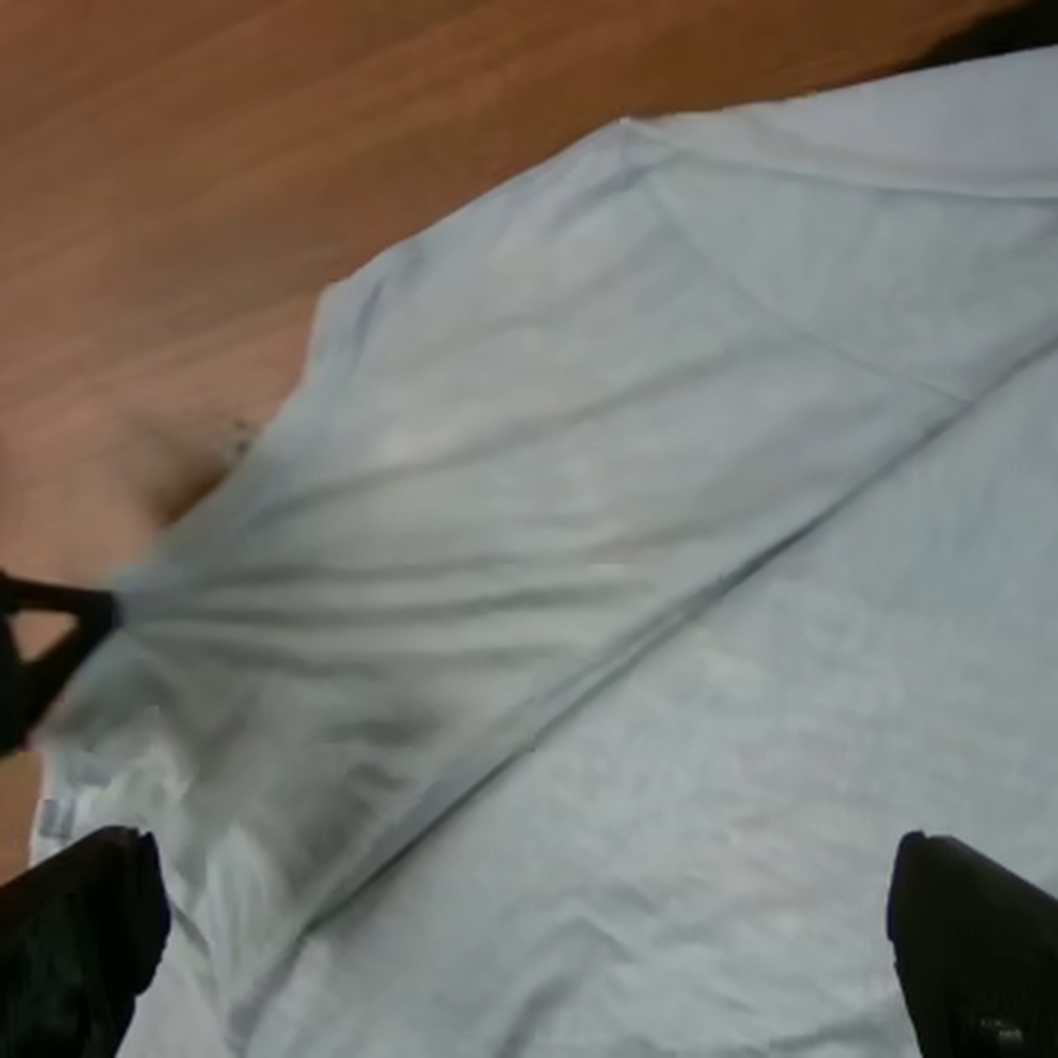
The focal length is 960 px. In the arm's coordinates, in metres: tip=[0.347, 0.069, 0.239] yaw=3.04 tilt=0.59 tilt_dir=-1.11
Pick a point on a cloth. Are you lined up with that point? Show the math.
Cloth: pixel (774, 589)
Going straight down, the gripper lands at: (775, 672)
Error right in the picture ≈ 0.000 m
Error up in the picture ≈ 0.028 m
Picture right, in the arm's axes = (cos(yaw), sin(yaw)) = (cos(3.04), sin(3.04)) = (-0.995, 0.101)
Picture up, in the arm's axes = (-sin(yaw), cos(yaw)) = (-0.101, -0.995)
Move = error right × picture right + error up × picture up = 0.000 × (-0.995, 0.101) + 0.028 × (-0.101, -0.995) = (-0.003, -0.028) m
New position = tip + move = (0.347, 0.069) + (-0.003, -0.028) = (0.344, 0.041) m
Distance to move = √((-0.003)² + (-0.028)²) = 0.028 m
Lined up (within 0.02 m)? 0.028 ≥ 0.02, so no
